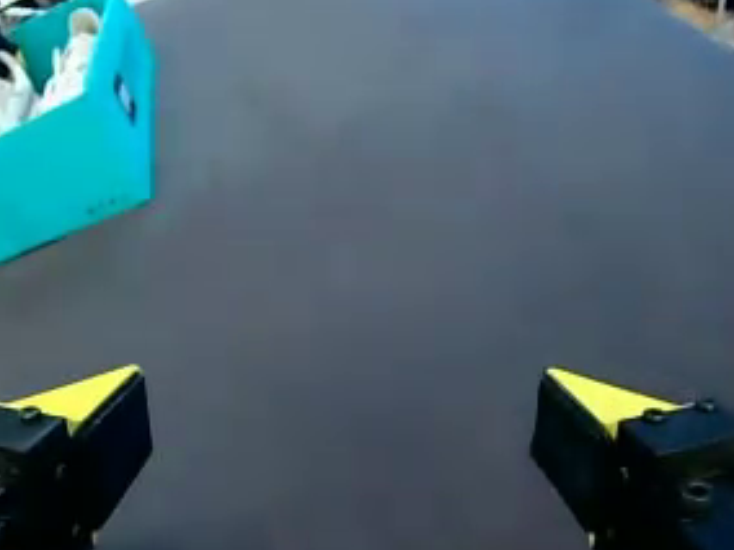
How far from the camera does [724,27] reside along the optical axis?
1647 mm

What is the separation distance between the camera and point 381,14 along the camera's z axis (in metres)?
0.67

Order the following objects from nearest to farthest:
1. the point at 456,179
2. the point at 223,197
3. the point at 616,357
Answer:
1. the point at 616,357
2. the point at 456,179
3. the point at 223,197

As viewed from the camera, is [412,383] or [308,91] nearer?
[412,383]

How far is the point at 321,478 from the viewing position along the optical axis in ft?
1.07

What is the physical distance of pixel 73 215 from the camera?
0.51 m

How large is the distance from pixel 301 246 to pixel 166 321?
0.419ft

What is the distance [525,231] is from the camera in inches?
16.03

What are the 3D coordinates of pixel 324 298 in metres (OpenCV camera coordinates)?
(-0.032, 0.018, 0.412)

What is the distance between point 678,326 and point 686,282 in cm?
3.8

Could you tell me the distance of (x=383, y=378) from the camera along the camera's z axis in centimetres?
36.2

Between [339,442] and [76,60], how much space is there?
544mm

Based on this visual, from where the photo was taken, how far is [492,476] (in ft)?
1.00

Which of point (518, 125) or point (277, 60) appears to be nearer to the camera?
point (518, 125)

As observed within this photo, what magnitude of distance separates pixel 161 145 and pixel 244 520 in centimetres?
43.5

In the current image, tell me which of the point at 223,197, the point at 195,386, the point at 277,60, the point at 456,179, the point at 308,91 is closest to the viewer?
the point at 195,386

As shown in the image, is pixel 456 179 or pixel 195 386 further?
pixel 456 179

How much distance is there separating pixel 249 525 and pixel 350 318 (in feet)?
0.54

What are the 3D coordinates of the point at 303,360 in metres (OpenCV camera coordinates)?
(-0.044, 0.061, 0.381)

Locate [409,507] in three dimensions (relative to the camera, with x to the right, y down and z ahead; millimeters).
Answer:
(26, 140, 305)

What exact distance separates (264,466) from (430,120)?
1.146ft

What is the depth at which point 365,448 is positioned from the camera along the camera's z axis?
0.34 m

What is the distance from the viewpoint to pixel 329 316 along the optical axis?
400 millimetres
